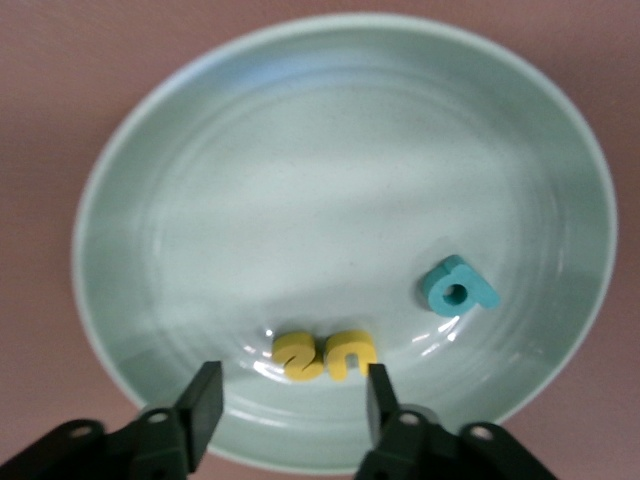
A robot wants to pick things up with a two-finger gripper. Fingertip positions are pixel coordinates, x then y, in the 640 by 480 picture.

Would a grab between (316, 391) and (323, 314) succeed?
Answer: Yes

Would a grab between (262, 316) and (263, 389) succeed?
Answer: No

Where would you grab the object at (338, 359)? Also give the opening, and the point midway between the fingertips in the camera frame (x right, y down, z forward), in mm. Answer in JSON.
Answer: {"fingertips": [[323, 388], [324, 315]], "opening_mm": 46, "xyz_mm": [1, 53, 184]}

